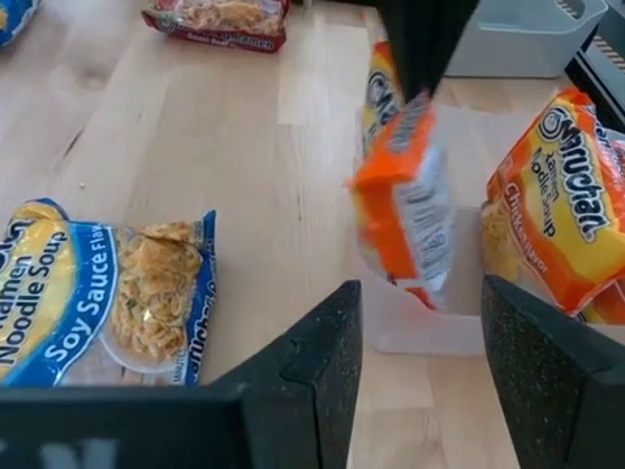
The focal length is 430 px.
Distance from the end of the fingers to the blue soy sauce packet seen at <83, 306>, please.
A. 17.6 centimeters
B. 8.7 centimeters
A
